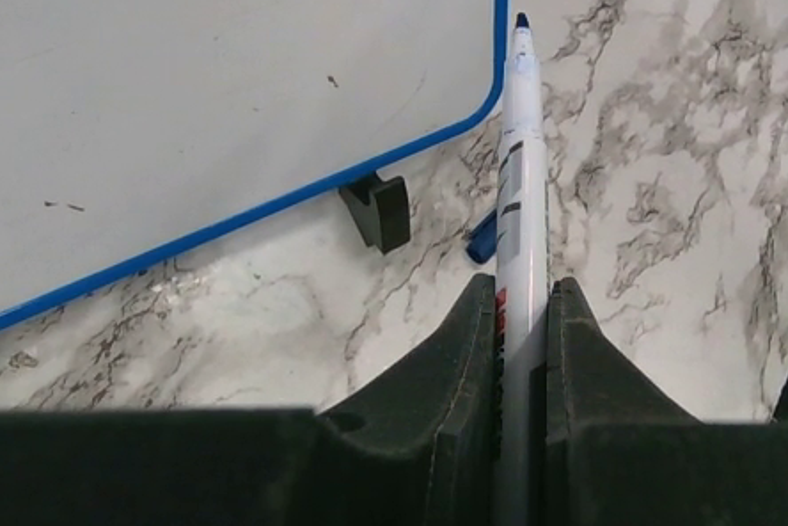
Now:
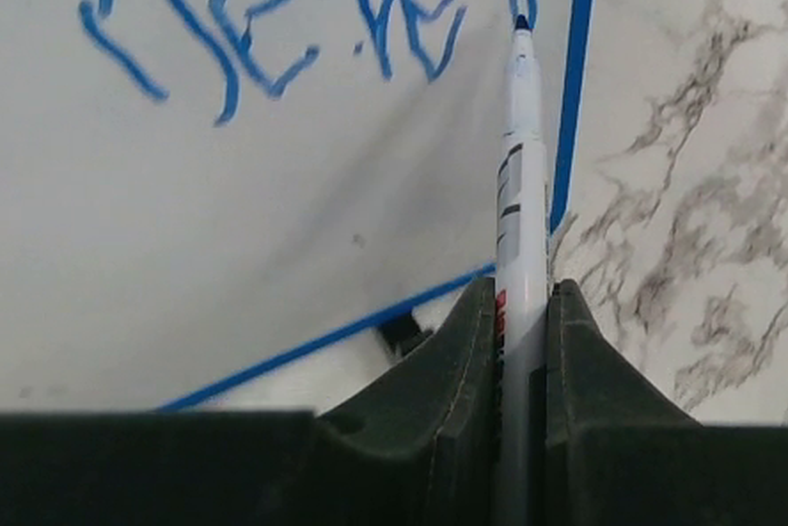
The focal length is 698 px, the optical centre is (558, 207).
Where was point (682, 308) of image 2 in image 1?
[615, 192]
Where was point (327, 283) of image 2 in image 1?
[306, 125]
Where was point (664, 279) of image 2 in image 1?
[597, 167]
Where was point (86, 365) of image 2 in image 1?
[101, 182]
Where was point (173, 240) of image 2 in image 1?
[180, 53]
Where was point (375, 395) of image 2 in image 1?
on the gripper
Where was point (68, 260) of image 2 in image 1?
[94, 59]
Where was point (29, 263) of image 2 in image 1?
[63, 57]
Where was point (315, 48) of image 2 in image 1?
out of view
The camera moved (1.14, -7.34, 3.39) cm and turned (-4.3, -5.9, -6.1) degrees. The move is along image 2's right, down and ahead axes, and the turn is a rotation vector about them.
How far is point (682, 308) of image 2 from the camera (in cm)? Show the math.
In image 1: (615, 192)
Lens distortion: small
Without the rotation = (615, 192) rotated by (4.3, 5.9, 6.1) degrees = (693, 149)
Shift in y = 149 - 308 = -159 px
Pixels from centre = 149 - 207 = -58 px
Depth = (focal length × move down - pixels from centre × move ahead) / shift = (698 × (-7.34) - (-58) × 3.39) / (-159) = (-5123.32 - (-196.62)) / (-159) = -4926.7 / (-159) = 31.0 cm
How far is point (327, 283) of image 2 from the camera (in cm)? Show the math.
In image 1: (306, 125)
Lens distortion: small
Without the rotation = (306, 125) rotated by (4.3, 5.9, 6.1) degrees = (394, 52)
Shift in y = 52 - 283 = -231 px
Pixels from centre = 52 - 207 = -155 px
Depth = (focal length × move down - pixels from centre × move ahead) / shift = (698 × (-7.34) - (-155) × 3.39) / (-231) = (-5123.32 - (-525.45)) / (-231) = -4597.87 / (-231) = 19.9 cm
